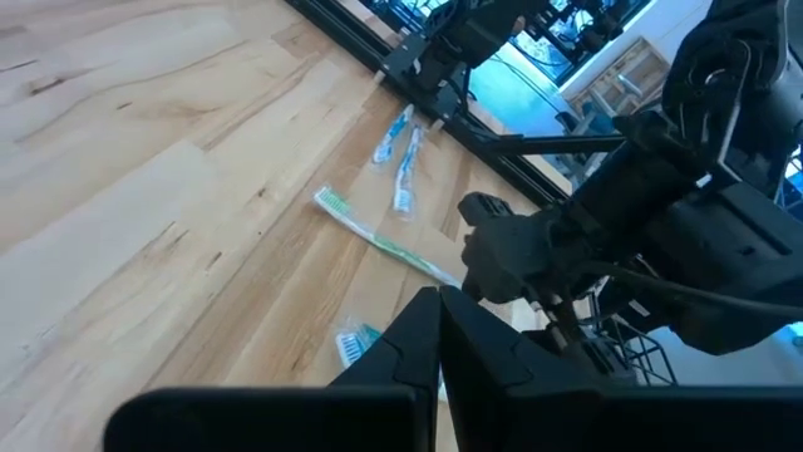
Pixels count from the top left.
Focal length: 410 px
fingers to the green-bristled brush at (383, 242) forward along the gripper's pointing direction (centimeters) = 26.0
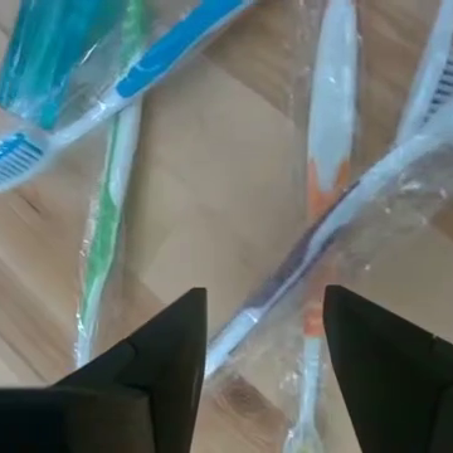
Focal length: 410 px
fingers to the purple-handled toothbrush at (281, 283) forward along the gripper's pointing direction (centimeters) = 1.8
